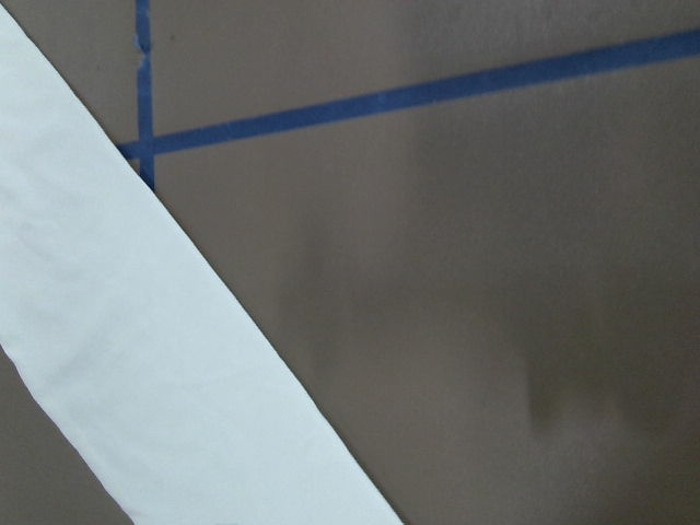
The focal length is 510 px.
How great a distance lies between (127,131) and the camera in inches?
11.08

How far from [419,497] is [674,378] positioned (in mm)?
111

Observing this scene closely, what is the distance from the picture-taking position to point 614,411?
7.52 inches

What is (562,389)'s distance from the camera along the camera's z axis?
198 mm

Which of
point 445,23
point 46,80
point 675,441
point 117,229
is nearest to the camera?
point 675,441

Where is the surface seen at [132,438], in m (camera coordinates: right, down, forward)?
(-0.117, 0.095, 0.271)

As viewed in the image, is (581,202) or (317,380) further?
(317,380)

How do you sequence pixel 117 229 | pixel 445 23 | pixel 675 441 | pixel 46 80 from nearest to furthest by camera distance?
pixel 675 441 → pixel 445 23 → pixel 117 229 → pixel 46 80

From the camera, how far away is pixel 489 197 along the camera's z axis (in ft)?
0.69

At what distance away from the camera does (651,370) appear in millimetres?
187

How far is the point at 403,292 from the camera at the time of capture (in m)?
0.22

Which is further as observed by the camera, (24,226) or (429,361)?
(24,226)

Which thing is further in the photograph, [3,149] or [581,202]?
[3,149]

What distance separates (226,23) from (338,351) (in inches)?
6.92

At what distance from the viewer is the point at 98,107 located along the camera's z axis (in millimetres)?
290

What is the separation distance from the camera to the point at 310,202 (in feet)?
0.79

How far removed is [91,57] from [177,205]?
11.0 centimetres

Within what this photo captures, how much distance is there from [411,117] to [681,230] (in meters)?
0.11

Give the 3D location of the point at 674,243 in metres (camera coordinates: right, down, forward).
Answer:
(0.119, -0.006, 0.186)

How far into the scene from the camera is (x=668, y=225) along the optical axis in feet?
0.61

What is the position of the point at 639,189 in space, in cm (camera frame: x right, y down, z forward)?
(10.9, -2.7, 19.0)

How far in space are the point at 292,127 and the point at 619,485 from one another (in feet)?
0.67
